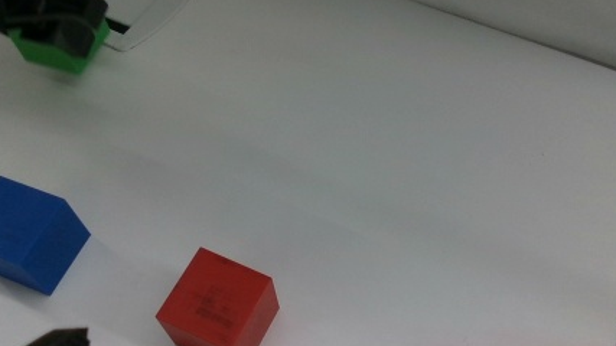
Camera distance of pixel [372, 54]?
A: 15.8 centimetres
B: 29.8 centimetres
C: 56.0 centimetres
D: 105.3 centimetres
C
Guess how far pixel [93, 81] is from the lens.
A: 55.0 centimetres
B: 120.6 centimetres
A
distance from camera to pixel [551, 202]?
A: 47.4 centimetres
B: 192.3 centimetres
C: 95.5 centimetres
A
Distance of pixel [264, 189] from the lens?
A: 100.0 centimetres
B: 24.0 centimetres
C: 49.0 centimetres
C
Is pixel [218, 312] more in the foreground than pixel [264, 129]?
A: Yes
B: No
A
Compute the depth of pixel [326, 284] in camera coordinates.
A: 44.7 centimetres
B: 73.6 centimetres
A
